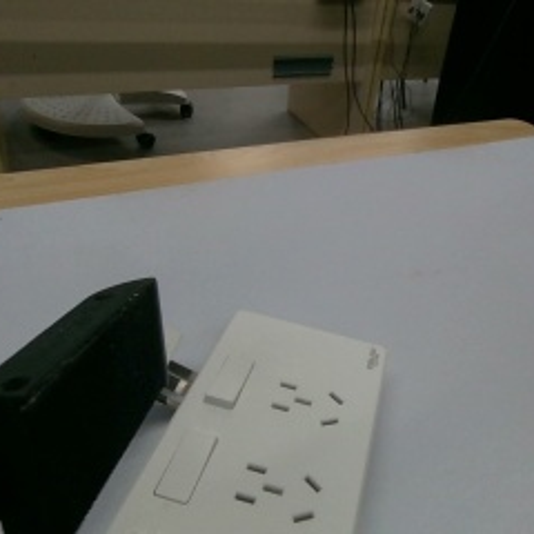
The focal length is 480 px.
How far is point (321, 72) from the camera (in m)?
1.631
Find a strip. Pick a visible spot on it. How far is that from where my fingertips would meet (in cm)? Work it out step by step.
Where the fingertips would meet: pixel (375, 294), depth ≈ 11.2 cm
Strip: pixel (265, 439), depth ≈ 20.4 cm
Ahead = object depth − fingertip depth = 20.4 − 11.2 = 9.2 cm
Right of the fingertips ≈ -3.8 cm
Down from the fingertips ≈ 6.7 cm
Total distance = √(ahead² + right² + down²) = √(9.2² + (-3.8)² + 6.7²) = 12.0 cm
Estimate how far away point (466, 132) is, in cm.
65.5
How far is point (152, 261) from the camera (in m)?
0.322
